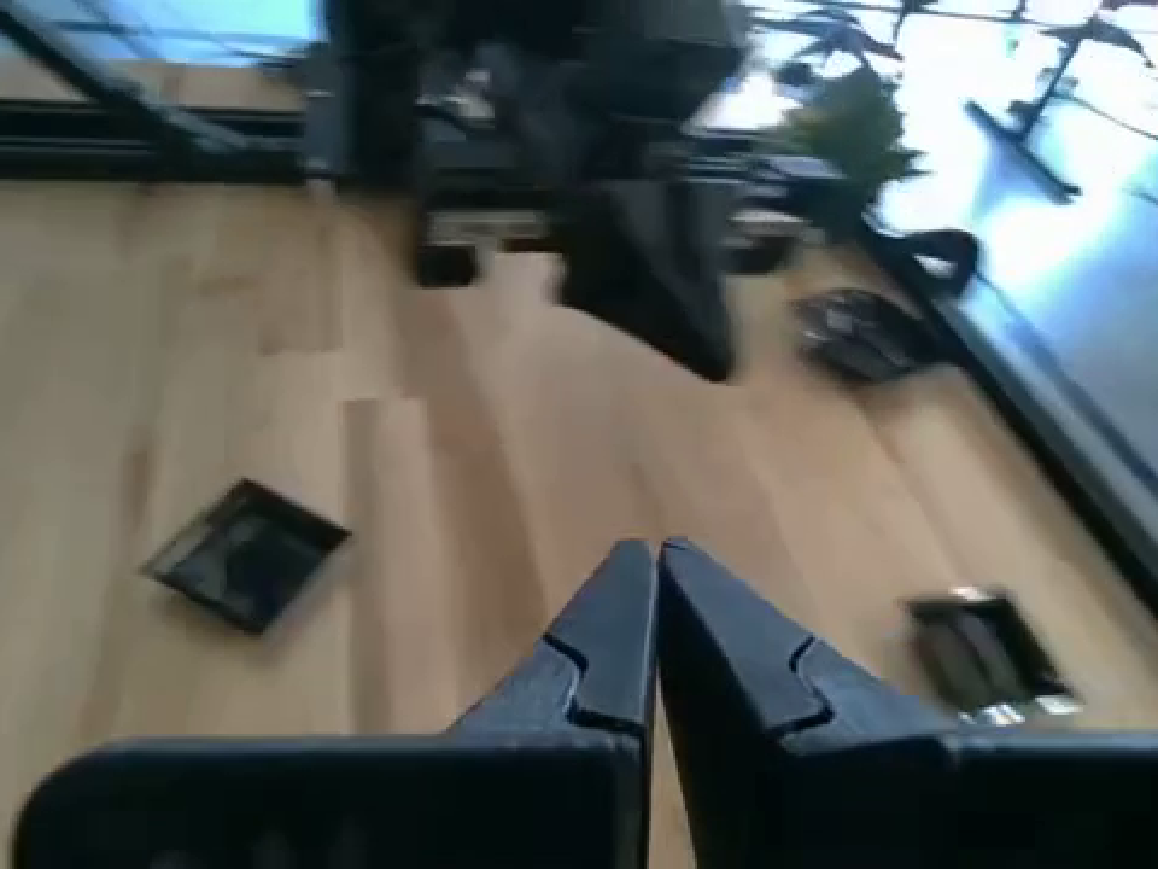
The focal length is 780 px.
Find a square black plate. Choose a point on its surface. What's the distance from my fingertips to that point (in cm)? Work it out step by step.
Where the fingertips would meet: at (662, 570), depth ≈ 10.9 cm
Square black plate: at (252, 546), depth ≈ 34.8 cm
Forward = object depth − fingertip depth = 34.8 − 10.9 = 23.9 cm
Right of the fingertips ≈ -16.0 cm
Down from the fingertips ≈ 3.1 cm
Total distance = √(forward² + right² + down²) = √(23.9² + (-16.0)² + 3.1²) = 28.9 cm
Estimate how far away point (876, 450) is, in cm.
47.4
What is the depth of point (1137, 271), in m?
2.65
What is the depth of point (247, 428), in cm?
40.6
